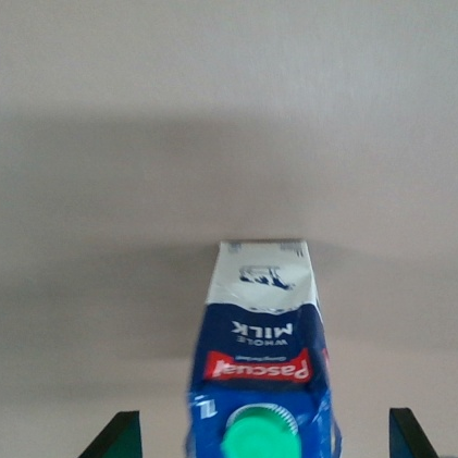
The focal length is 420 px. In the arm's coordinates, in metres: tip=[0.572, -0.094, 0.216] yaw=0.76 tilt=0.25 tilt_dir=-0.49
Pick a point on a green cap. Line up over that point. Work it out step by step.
Green cap: at (262, 440)
Where the gripper would land: (258, 270)
Offset right in the picture ≈ -0.001 m
Offset up in the picture ≈ -0.028 m
Picture right, in the arm's axes = (cos(yaw), sin(yaw)) = (cos(0.76), sin(0.76)) = (0.725, 0.689)
Picture up, in the arm's axes = (-sin(yaw), cos(yaw)) = (-0.689, 0.725)
Move = offset right × picture right + offset up × picture up = -0.001 × (0.725, 0.689) + (-0.028) × (-0.689, 0.725) = (0.019, -0.021) m
Goal = tip + move = (0.572, -0.094) + (0.019, -0.021) = (0.591, -0.115) m
Length of the move = √(0.019² + (-0.021)²) = 0.028 m
Already lined up (within 0.02 m)? 0.028 ≥ 0.02, so no
